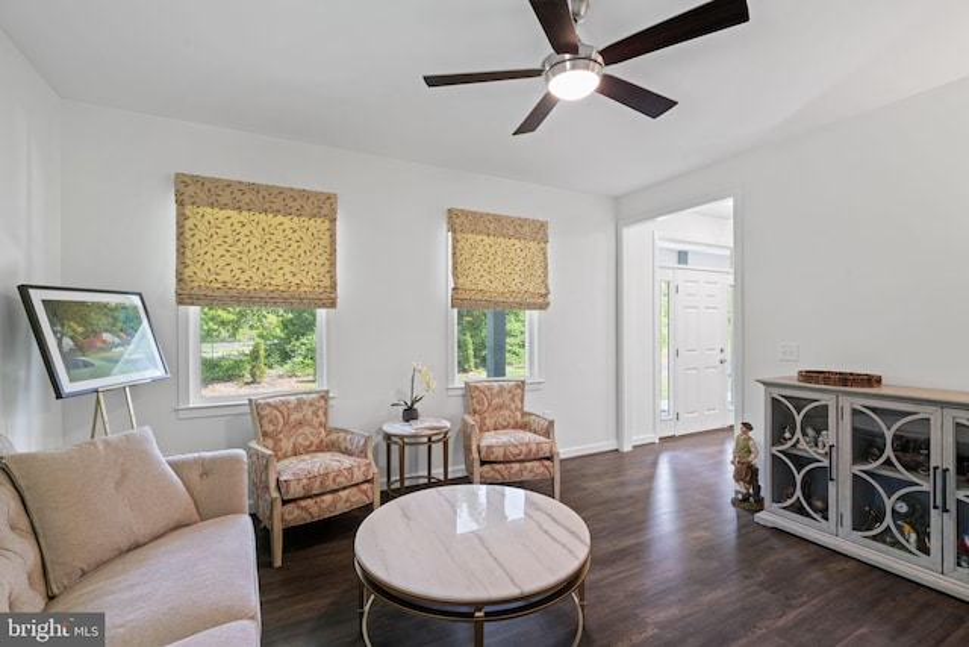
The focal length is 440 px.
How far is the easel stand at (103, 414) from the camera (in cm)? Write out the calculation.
Edges: (106, 390), (106, 436)
Real size ≈ 24.7 cm
Size in pixels = 436 - 390 = 46 px
Distance = focal length × real size / size in pixels = 440 × 24.7 / 46 = 236.3 cm
